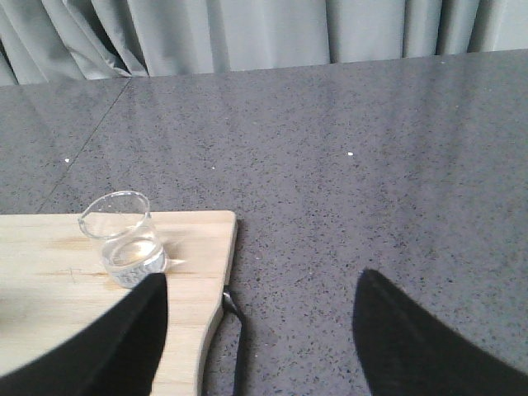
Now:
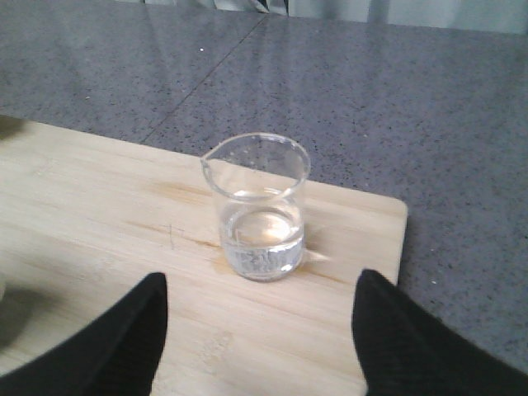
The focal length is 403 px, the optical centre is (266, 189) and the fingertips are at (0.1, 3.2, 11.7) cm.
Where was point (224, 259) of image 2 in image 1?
[112, 280]
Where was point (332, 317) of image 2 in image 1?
[186, 295]
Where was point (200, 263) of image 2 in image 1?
[96, 288]
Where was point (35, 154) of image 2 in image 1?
out of view
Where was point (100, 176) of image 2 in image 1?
[8, 247]
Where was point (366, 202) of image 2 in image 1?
[207, 217]
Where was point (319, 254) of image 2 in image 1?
[178, 260]
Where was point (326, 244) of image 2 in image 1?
[182, 252]
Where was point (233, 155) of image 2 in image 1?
[101, 210]
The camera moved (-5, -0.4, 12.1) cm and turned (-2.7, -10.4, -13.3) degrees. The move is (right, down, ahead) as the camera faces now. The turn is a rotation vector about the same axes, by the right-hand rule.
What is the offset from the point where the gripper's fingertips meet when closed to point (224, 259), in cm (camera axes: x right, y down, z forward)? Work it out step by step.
Same point in image 1: (112, 280)
Lens distortion: small
Without the rotation = (112, 280) rotated by (2.7, 10.4, 13.3) degrees = (178, 229)
Shift in x = 178 - 224 = -46 px
Pixels from centre = 178 - 266 = -88 px
Depth = (focal length * move right - pixels from centre * move ahead) / shift = (403 * (-5) - (-88) * 12.1) / (-46) = (-2015 - (-1064.8)) / (-46) = -950.2 / (-46) = 20.7 cm
Right of the camera = (x - centre x) * depth / focal length = (224 - 266) * 20.7 / 403 = -2.2 cm
Down from the camera = (y - centre y) * depth / focal length = (259 - 189) * 20.7 / 403 = 3.6 cm
From the fingertips = (right, down, depth) - fingertips = (-2.2, 3.6, 20.7) - (0.1, 3.2, 11.7) = (-2.3, 0.4, 9.0) cm
Between the fingers? no
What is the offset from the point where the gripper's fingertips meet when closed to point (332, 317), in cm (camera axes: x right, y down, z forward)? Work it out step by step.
Same point in image 1: (186, 295)
Lens distortion: small
Without the rotation = (186, 295) rotated by (2.7, 10.4, 13.3) degrees = (241, 261)
Shift in x = 241 - 332 = -91 px
Pixels from centre = 241 - 266 = -25 px
Depth = (focal length * move right - pixels from centre * move ahead) / shift = (403 * (-5) - (-25) * 12.1) / (-91) = (-2015 - (-302.5)) / (-91) = -1712.5 / (-91) = 18.8 cm
Right of the camera = (x - centre x) * depth / focal length = (332 - 266) * 18.8 / 403 = 3.1 cm
Down from the camera = (y - centre y) * depth / focal length = (317 - 189) * 18.8 / 403 = 6.0 cm
From the fingertips = (right, down, depth) - fingertips = (3.1, 6.0, 18.8) - (0.1, 3.2, 11.7) = (3.0, 2.8, 7.1) cm
Between the fingers? no
